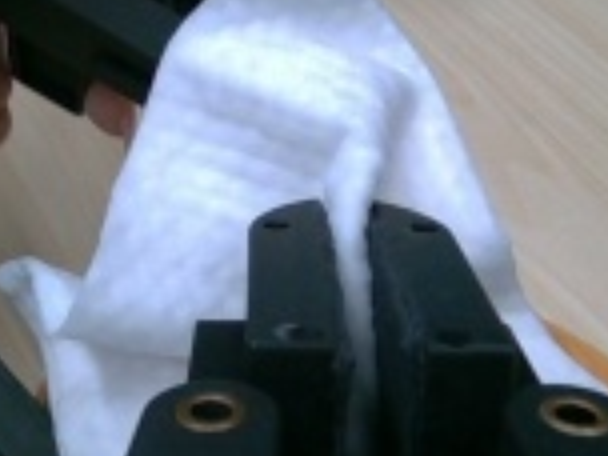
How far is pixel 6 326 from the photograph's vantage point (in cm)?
25.0

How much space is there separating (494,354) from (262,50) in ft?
0.252

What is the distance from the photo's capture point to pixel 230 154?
128 mm

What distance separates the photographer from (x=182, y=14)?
0.161 metres

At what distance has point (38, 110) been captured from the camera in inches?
12.07

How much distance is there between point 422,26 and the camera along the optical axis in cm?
34.0

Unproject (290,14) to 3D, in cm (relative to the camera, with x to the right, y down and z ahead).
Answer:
(-0.3, -3.5, 14.3)

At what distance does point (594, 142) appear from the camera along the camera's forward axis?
30.3 cm

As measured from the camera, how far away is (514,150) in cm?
29.9

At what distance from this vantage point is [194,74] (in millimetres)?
130

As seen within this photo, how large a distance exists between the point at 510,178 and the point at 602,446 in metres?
0.234

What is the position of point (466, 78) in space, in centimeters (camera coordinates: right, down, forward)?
(5.9, -5.5, 32.2)

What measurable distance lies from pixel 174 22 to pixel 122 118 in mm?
44

